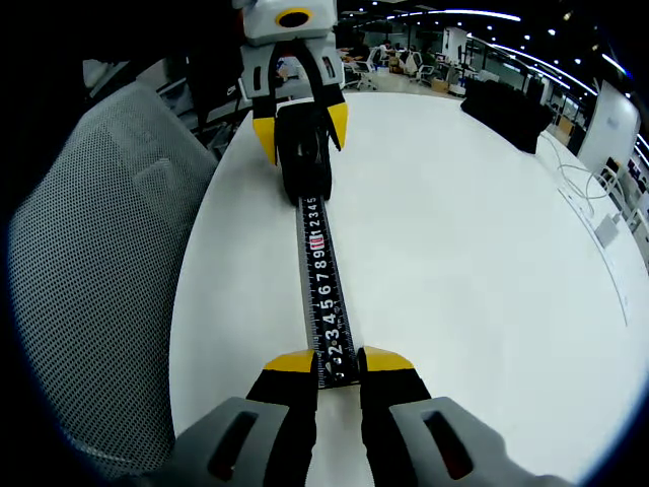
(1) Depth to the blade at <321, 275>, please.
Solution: Roughly 14.4 cm.
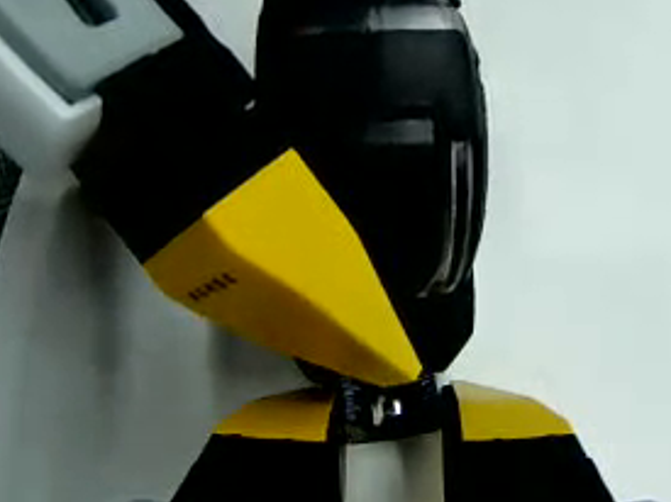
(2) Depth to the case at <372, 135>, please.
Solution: Roughly 8.8 cm.
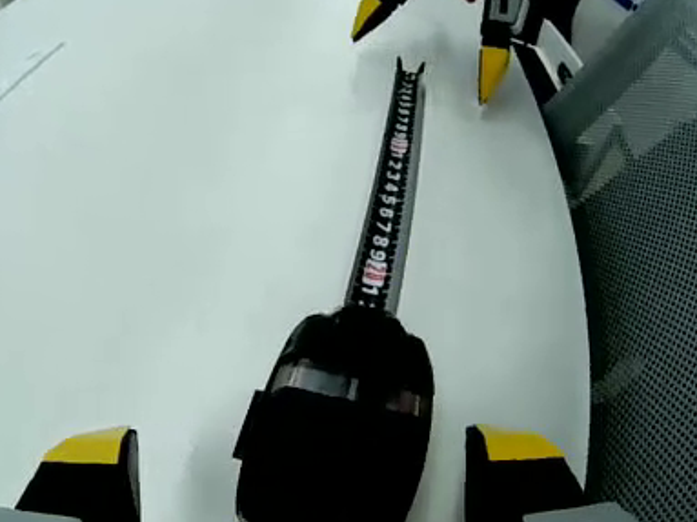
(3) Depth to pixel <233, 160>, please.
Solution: Roughly 23.8 cm.
